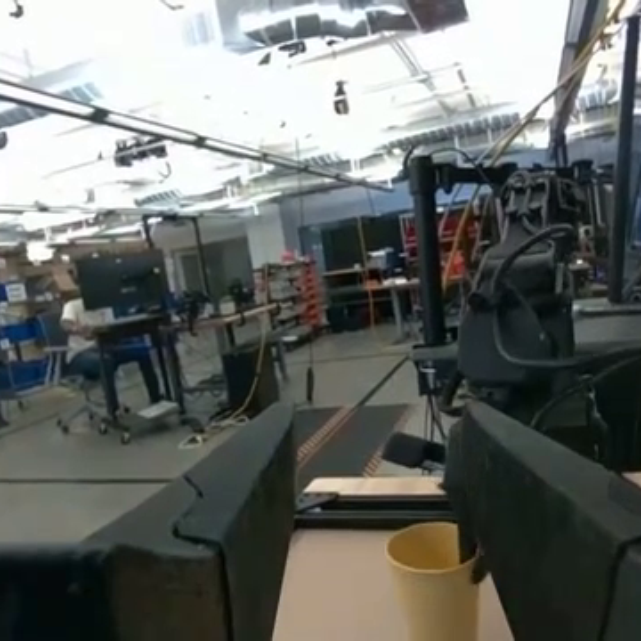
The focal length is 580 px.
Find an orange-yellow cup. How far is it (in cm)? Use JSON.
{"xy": [438, 595], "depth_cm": 46.1}
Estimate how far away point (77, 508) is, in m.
3.219
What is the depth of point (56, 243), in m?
5.477
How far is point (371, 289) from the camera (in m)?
5.618
